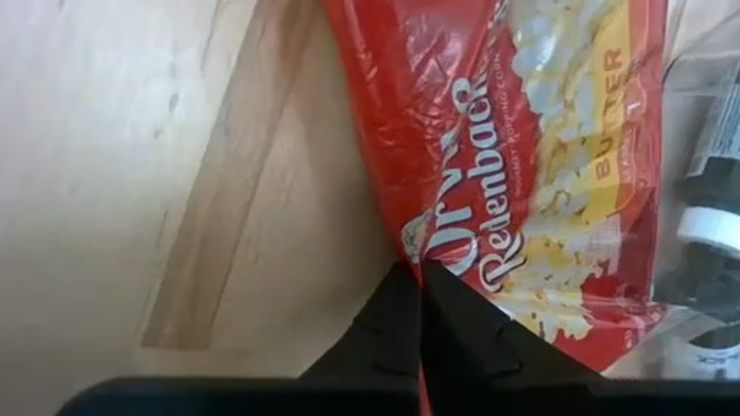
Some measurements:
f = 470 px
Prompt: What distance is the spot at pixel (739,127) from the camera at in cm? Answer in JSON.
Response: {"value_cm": 20.6}

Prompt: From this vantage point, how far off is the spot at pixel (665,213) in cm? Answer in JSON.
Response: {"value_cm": 22.0}

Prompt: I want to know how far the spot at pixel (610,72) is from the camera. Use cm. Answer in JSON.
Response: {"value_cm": 12.3}

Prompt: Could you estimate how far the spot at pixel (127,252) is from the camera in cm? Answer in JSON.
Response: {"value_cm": 6.8}

